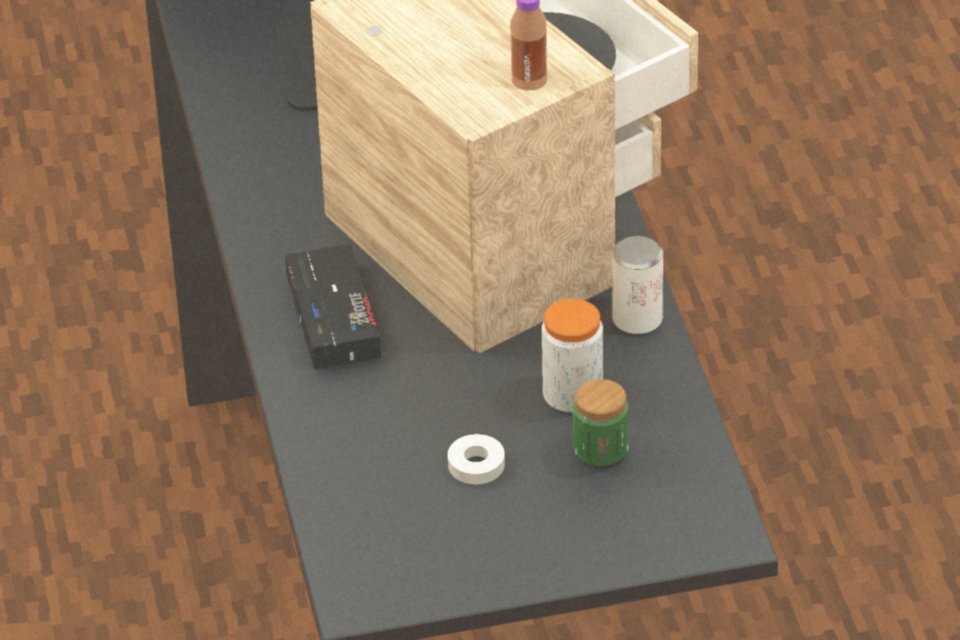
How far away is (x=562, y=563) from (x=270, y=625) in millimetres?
1249

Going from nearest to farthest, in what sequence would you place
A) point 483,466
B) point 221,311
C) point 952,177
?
point 483,466 < point 221,311 < point 952,177

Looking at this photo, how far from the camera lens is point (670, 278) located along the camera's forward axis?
6.346m

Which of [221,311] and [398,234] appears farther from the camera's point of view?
[221,311]

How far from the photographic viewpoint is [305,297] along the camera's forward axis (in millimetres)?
4923

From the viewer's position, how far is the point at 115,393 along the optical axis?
6.163 m

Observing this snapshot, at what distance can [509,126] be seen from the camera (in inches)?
184.16

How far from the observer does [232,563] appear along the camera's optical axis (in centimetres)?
586.0

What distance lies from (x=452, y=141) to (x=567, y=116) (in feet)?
0.517

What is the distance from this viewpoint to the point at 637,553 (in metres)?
4.606

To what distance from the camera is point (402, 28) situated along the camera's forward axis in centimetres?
483.0

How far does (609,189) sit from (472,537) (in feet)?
1.747

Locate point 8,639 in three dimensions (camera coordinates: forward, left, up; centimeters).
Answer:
(574.9, 73.3, -49.7)

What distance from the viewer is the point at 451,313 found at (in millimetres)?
4902

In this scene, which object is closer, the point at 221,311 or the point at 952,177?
the point at 221,311

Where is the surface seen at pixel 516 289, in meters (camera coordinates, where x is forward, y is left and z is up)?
(4.864, -0.048, 0.040)

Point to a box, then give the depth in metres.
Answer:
(332,306), 4.908 metres

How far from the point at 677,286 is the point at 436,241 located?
60.35 inches
